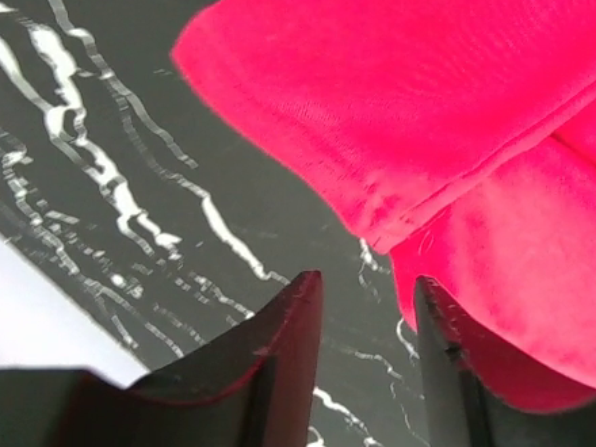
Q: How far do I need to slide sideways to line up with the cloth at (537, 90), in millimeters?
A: Right by 48 mm
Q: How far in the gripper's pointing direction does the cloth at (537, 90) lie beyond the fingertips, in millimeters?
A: 42 mm
